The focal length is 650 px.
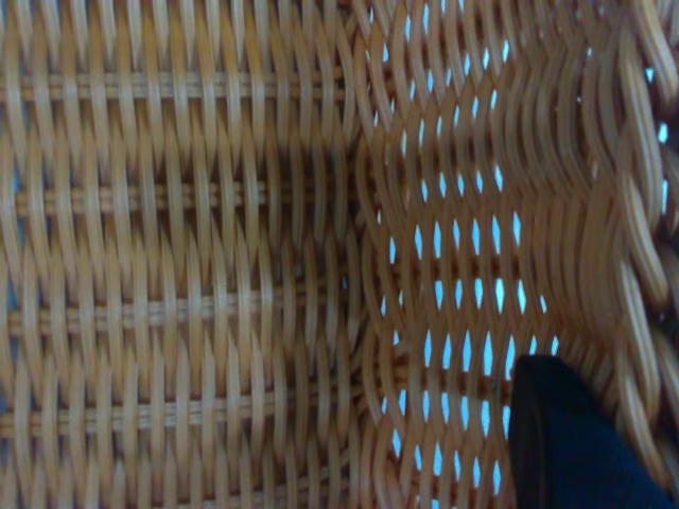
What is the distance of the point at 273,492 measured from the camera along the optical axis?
0.555ft

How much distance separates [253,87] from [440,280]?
0.224ft

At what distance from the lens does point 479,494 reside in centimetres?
14.3

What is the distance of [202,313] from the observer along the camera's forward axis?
165 mm

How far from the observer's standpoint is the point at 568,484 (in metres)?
0.089

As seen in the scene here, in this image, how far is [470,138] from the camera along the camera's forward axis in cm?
14.2

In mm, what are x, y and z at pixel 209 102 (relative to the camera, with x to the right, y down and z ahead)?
(-34, -40, 164)

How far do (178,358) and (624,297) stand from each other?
0.112 meters

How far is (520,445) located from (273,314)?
0.251 feet

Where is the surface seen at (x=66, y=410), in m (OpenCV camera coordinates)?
(-0.069, 0.037, 0.162)

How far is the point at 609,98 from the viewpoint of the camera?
9.4cm

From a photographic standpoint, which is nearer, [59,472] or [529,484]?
[529,484]

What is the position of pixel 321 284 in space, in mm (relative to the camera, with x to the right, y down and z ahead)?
(-6, 6, 170)

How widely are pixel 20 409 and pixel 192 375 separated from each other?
4.1 cm

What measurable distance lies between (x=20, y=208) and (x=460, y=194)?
106mm

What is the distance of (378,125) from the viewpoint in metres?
0.167

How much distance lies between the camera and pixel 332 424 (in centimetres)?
17.2

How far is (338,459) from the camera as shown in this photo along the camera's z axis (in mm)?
172

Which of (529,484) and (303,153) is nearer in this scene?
(529,484)

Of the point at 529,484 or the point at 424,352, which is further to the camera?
the point at 424,352

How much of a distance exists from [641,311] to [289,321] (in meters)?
0.097
